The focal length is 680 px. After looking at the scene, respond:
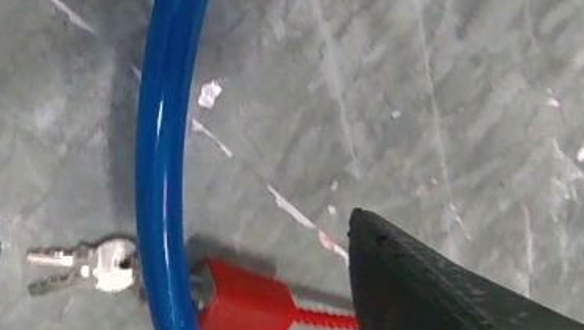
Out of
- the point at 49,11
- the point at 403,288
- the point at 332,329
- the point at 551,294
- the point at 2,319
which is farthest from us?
the point at 551,294

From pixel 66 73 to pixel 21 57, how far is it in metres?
0.012

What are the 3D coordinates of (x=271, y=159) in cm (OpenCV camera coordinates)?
(-0.7, -0.2, 20.4)

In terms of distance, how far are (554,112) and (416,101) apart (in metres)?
0.055

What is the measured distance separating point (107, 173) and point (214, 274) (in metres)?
0.047

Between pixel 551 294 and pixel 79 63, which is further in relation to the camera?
pixel 551 294

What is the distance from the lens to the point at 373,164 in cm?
22.0

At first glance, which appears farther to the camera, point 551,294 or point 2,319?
point 551,294

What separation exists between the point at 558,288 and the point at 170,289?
0.566 feet

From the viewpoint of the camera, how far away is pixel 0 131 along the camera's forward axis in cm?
16.8

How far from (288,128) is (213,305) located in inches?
2.27

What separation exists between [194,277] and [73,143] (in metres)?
0.061

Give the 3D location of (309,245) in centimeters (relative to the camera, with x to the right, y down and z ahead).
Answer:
(0.5, 2.6, 22.6)

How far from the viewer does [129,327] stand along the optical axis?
0.705 feet

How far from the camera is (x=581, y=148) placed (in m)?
0.252

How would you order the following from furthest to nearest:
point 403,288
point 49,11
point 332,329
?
1. point 332,329
2. point 49,11
3. point 403,288

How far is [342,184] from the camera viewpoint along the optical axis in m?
0.219

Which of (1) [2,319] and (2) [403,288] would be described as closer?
(2) [403,288]

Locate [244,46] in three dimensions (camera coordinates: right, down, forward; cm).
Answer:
(-1.3, -3.2, 18.3)

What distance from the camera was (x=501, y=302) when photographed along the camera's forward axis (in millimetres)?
99

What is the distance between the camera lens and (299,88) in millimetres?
196

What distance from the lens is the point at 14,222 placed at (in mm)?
182

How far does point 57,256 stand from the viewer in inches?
7.56
